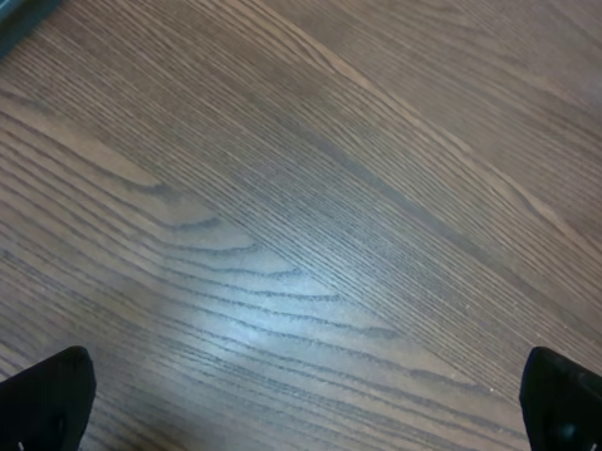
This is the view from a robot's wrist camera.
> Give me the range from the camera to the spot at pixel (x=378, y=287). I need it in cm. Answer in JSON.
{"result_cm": 28}
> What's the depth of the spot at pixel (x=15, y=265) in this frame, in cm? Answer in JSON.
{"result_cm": 22}
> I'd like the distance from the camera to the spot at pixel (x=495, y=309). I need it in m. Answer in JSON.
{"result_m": 0.30}
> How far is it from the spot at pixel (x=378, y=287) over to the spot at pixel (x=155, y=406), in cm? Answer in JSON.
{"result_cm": 16}
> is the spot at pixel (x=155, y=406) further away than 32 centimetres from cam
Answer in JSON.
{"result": false}
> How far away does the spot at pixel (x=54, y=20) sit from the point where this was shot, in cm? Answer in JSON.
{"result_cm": 26}
